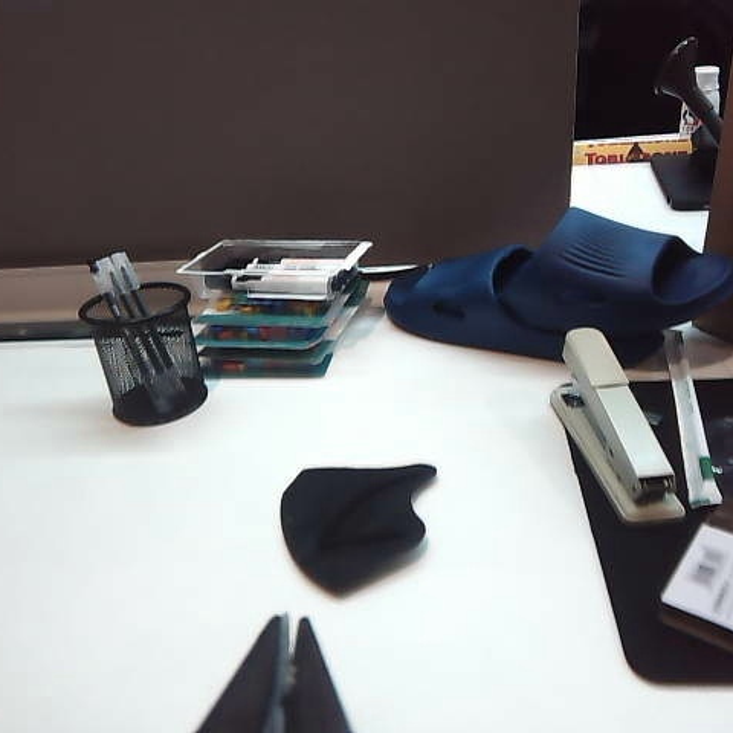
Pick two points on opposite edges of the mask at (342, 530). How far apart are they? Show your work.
True size ≈ 9.3 cm
Endpoints: (283, 532), (425, 528)
Size in pixels = √((425 - 283)² + (532 - 528)²) = 142 px
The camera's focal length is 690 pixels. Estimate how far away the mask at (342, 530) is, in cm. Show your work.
Distance from the camera = focal length × true size / size in pixels = 690 × 9.3 / 142 = 45.2 cm
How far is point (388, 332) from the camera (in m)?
0.713
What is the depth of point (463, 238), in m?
0.794
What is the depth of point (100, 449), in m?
0.567
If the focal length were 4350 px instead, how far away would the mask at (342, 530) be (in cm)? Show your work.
Distance from the camera = focal length × true size / size in pixels = 4350 × 9.3 / 142 = 284.9 cm
